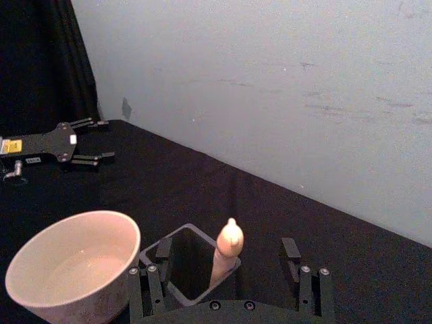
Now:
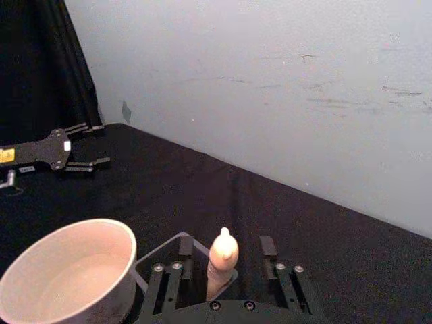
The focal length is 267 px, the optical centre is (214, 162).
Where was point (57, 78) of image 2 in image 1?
[59, 72]
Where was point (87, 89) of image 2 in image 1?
[87, 85]
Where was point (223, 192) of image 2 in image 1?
[221, 190]
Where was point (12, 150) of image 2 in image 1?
[19, 141]
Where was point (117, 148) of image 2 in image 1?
[117, 144]
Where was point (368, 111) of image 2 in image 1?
[362, 119]
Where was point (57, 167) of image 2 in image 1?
[64, 159]
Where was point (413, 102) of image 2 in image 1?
[404, 113]
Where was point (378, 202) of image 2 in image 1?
[368, 205]
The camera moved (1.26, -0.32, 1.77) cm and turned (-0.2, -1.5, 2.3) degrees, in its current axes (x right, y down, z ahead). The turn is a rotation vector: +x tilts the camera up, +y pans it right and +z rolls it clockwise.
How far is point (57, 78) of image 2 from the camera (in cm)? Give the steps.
Same point in image 1: (59, 72)
Lens distortion: small
With the camera's turn undone = (59, 72) rotated by (0.2, 1.5, -2.3) degrees = (65, 78)
Shift in x = 65 - 57 = 8 px, too small to triangulate
Depth by eye ≈ 89.1 cm
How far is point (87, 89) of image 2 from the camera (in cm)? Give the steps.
Same point in image 1: (87, 85)
Lens distortion: small
With the camera's turn undone = (87, 85) rotated by (0.2, 1.5, -2.3) degrees = (92, 90)
Shift in x = 92 - 87 = 5 px, too small to triangulate
Depth by eye ≈ 93.5 cm
